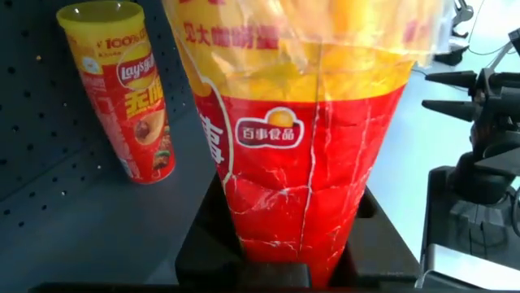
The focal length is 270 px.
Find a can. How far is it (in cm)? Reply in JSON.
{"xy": [101, 24], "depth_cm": 21.4}
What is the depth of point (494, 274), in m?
0.410
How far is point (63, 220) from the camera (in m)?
0.297
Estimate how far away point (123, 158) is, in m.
0.312
